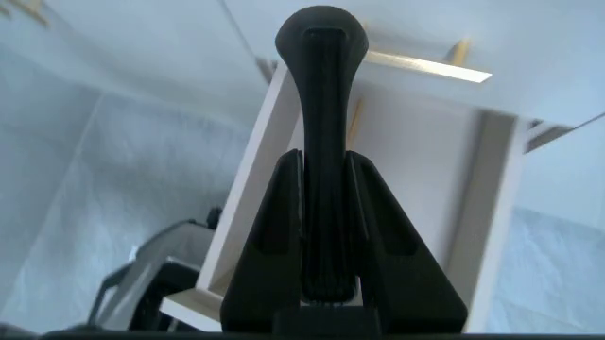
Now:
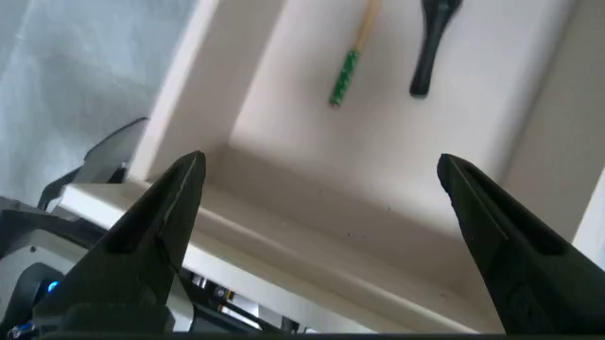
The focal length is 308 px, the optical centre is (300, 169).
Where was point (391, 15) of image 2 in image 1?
[362, 155]
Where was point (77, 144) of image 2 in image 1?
[119, 235]
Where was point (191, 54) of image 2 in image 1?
[236, 211]
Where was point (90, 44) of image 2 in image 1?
[132, 152]
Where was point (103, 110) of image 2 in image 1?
[142, 206]
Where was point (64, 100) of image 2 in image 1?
[110, 198]
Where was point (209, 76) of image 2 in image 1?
[245, 218]
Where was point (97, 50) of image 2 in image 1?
[138, 157]
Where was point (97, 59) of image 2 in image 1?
[138, 164]
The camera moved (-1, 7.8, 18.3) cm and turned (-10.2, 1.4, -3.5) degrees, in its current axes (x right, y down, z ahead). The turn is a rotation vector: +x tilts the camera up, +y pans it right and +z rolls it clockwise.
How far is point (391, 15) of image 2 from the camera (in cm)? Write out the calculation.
Match in image 1: (362, 155)
Lens distortion: small
Corrected for the turn = (362, 155) rotated by (10.2, -1.4, 3.5) degrees = (358, 103)
Disparity in y = 103 - 15 = 88 px
Pixels from centre = 103 - 169 = -66 px
Depth = (focal length * move down - pixels from centre * move ahead) / disparity = (308 * 7.8 - (-66) * 18.3) / 88 = (2402.4 - (-1207.8)) / 88 = 3610.2 / 88 = 41.0 cm
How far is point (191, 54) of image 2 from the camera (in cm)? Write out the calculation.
Match in image 1: (236, 211)
Lens distortion: small
Corrected for the turn = (236, 211) rotated by (10.2, -1.4, 3.5) degrees = (228, 152)
Disparity in y = 152 - 54 = 98 px
Pixels from centre = 152 - 169 = -17 px
Depth = (focal length * move down - pixels from centre * move ahead) / disparity = (308 * 7.8 - (-17) * 18.3) / 98 = (2402.4 - (-311.1)) / 98 = 2713.5 / 98 = 27.7 cm
